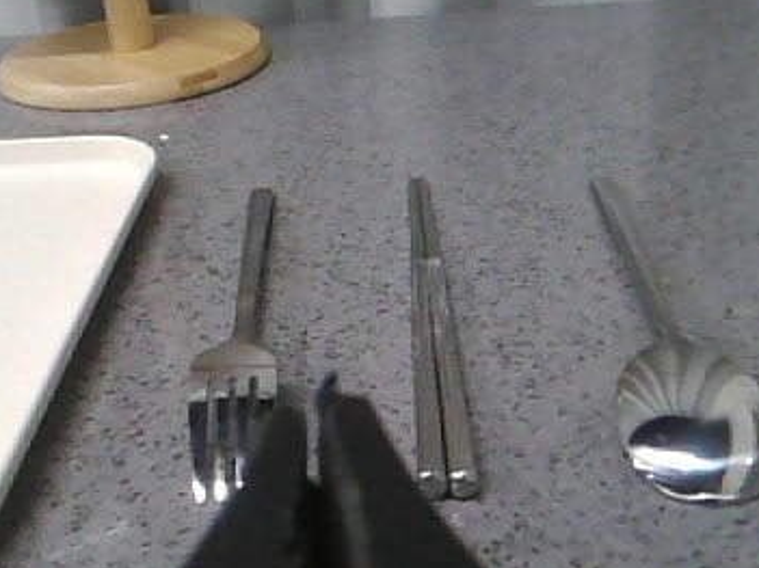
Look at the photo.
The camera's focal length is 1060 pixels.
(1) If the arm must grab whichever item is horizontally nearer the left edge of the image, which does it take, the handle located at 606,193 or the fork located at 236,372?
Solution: the fork
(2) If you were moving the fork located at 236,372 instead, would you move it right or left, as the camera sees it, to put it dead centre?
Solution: right
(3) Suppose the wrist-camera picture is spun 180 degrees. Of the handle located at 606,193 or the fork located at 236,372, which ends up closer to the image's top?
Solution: the fork
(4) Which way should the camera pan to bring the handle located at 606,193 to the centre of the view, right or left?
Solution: right
